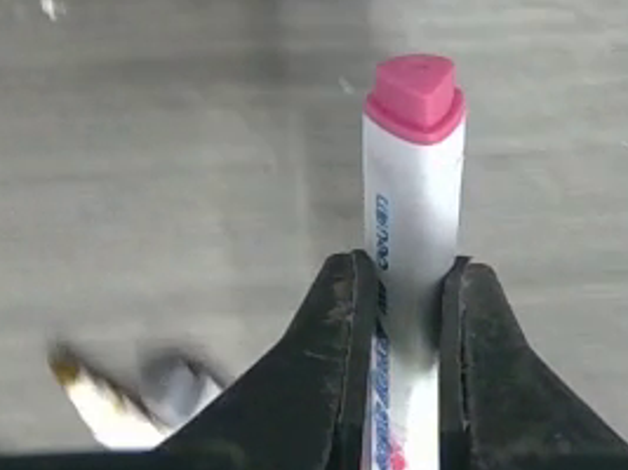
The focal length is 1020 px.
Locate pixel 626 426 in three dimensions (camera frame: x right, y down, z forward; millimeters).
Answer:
(72, 44, 232)

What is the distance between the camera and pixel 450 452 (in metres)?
0.08

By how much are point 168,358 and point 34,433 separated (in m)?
0.03

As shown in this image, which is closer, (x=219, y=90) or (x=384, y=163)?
(x=384, y=163)

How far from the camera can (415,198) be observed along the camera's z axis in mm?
127

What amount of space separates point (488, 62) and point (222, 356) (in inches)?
2.99

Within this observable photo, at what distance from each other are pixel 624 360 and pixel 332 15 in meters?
0.11

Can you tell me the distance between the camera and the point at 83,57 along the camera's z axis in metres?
0.16

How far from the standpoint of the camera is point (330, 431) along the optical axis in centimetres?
8.5

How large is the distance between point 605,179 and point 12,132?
0.353 ft

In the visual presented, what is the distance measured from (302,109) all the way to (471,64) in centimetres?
3.0

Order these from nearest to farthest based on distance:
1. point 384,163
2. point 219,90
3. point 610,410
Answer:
point 384,163, point 219,90, point 610,410

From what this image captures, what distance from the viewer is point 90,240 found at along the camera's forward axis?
0.596ft

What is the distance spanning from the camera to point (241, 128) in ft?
0.57

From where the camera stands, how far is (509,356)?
0.10 meters

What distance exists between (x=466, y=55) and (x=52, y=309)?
8.6 cm

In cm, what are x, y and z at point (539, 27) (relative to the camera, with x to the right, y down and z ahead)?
(3.9, -3.6, 17.3)

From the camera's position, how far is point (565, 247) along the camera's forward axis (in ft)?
0.66

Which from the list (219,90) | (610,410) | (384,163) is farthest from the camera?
(610,410)

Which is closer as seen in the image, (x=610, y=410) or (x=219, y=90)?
(x=219, y=90)

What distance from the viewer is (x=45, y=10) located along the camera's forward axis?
0.16m

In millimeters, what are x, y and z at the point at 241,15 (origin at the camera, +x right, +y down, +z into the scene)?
(-11, -35, 163)
